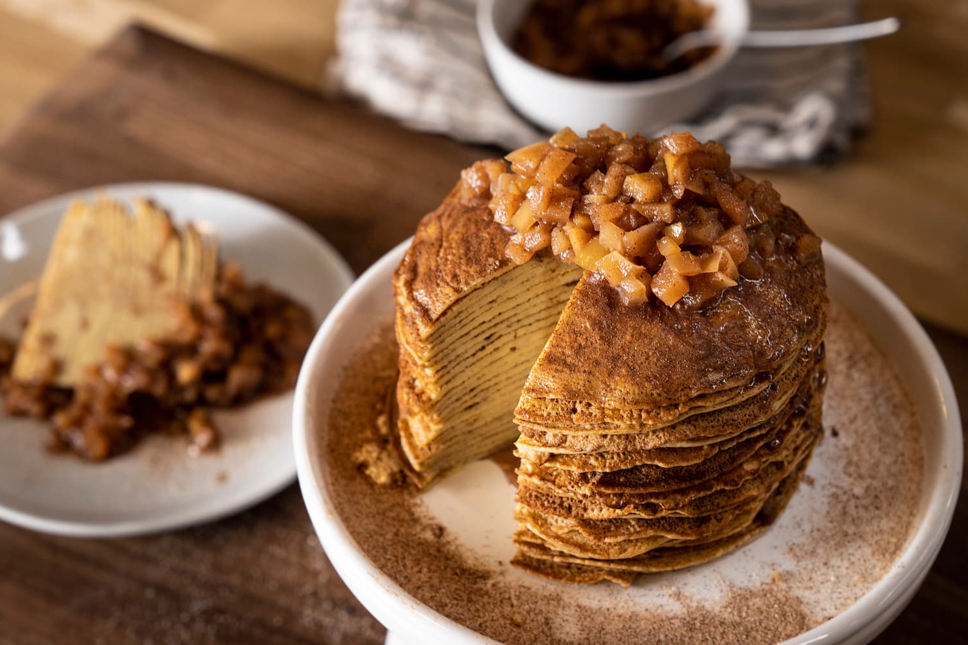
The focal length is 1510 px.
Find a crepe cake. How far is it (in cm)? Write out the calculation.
Location: (615, 348)
Endpoints: (479, 165), (752, 537)
Size in pixels = sqrt((752 - 479)^2 + (537 - 165)^2) = 461 px
Real size: about 18.2 cm
Distance = focal length * real size / size in pixels = 1510 * 18.2 / 461 = 59.6 cm
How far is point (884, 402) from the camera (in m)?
0.68
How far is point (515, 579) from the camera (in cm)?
62.1
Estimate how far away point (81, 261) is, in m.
0.92
